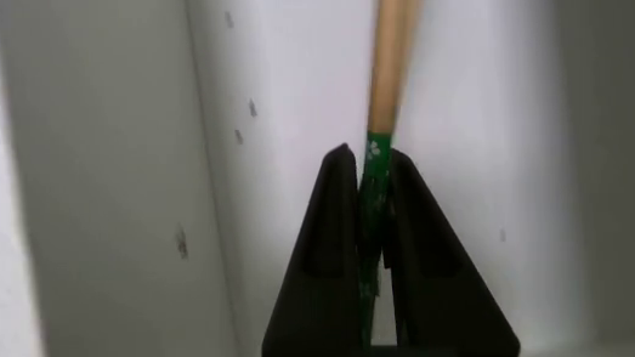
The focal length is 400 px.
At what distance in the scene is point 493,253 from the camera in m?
0.21

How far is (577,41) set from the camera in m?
0.20

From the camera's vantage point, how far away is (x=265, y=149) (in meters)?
0.22

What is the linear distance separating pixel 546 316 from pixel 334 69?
176 mm

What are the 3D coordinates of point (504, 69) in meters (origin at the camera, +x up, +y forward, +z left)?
(0.059, 0.206, -0.100)

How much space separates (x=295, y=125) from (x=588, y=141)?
159 mm

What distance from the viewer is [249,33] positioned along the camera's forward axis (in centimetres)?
21.2

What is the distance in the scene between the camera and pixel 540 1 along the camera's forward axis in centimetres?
20.4

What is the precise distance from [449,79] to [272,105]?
0.10 m

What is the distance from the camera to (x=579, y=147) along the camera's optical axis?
0.677 ft

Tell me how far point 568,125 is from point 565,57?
37mm

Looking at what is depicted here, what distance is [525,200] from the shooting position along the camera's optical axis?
208 millimetres

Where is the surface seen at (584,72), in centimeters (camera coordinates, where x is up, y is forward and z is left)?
(5.8, 20.5, -14.5)

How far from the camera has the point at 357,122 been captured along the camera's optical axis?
0.21m

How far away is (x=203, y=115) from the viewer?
21.3cm

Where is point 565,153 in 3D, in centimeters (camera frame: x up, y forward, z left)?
(1.3, 20.7, -13.4)

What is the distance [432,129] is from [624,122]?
0.347ft

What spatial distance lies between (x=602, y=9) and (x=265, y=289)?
0.24m
